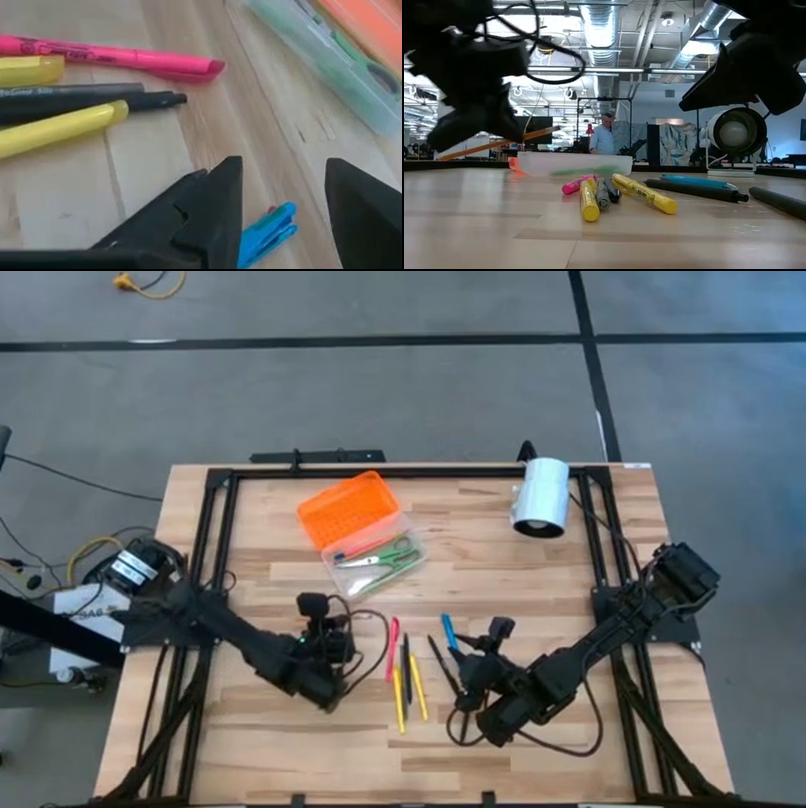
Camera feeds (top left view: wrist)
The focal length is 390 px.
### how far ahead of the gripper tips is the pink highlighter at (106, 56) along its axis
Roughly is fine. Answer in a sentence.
Moving straight along its axis, the tool tip reaches the level of the pink highlighter at (106, 56) after 12 centimeters.

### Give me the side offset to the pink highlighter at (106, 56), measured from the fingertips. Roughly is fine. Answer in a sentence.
Measured sideways from the fingers, the position of the pink highlighter at (106, 56) is 9 centimeters left.

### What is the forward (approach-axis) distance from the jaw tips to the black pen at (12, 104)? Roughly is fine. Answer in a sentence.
The approach depth from the fingertips to the black pen at (12, 104) is about 7 centimeters.

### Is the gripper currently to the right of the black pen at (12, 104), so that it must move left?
Yes.

